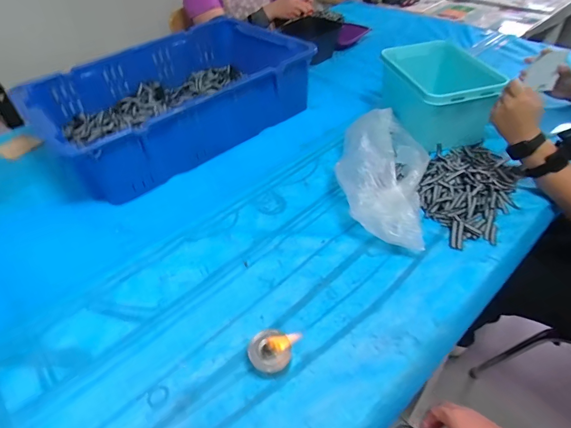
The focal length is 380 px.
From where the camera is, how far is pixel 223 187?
85.3cm

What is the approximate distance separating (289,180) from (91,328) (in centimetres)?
47.9

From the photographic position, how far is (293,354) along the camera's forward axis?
0.564 metres

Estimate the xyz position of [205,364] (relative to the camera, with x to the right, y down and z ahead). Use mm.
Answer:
(-118, 223, 558)

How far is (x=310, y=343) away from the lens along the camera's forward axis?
0.571 meters

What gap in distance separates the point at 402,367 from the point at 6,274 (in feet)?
2.305

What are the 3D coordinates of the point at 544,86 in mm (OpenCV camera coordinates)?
(589, -292, 859)

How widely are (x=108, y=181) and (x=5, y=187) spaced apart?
31.6 centimetres

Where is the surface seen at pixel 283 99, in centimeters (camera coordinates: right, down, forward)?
(-0.5, -29.0, 95.6)

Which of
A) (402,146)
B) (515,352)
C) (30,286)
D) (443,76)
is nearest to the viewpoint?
(30,286)

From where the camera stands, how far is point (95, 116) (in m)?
1.005

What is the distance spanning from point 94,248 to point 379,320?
54.1 cm

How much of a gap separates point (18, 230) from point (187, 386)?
0.512 m

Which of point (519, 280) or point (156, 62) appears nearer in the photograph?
point (519, 280)

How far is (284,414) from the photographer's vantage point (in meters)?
0.505

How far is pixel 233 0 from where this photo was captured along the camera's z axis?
1.469m

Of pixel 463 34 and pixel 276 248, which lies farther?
pixel 463 34

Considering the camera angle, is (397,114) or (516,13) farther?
(516,13)

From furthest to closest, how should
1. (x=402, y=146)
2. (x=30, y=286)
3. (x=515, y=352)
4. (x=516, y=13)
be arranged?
(x=516, y=13) > (x=515, y=352) > (x=402, y=146) > (x=30, y=286)

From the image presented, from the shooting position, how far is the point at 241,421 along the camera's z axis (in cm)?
50.1

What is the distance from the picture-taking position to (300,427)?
1.614 ft

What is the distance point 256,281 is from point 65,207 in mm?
461

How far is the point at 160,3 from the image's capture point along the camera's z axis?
2.395 meters
